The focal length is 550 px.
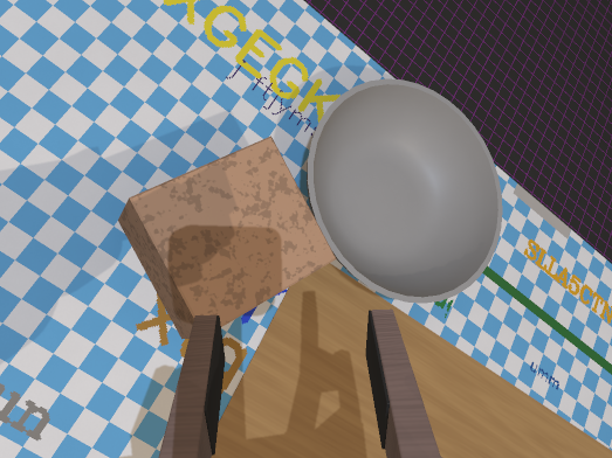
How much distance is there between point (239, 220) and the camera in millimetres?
223

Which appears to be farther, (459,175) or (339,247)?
(459,175)

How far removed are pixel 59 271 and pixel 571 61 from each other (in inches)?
56.67

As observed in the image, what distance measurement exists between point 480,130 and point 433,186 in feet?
3.147

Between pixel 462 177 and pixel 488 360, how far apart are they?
0.105 meters

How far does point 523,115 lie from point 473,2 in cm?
28.2

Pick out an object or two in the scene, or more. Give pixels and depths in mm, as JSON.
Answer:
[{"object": "box", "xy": [225, 236], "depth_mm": 219}, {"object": "bowl", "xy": [404, 191], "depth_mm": 308}]

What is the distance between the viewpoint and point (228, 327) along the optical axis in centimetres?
25.7

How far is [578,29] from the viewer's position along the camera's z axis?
4.629 feet

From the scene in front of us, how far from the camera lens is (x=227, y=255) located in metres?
0.218

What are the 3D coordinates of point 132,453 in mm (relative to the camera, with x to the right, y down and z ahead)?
(-73, 94, 229)

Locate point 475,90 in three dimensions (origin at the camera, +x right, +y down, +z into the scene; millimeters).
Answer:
(372, -305, 1221)

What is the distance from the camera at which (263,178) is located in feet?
0.759

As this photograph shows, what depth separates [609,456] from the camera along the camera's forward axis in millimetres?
337

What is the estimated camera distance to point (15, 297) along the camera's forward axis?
22.3 centimetres

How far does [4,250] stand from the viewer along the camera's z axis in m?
0.224
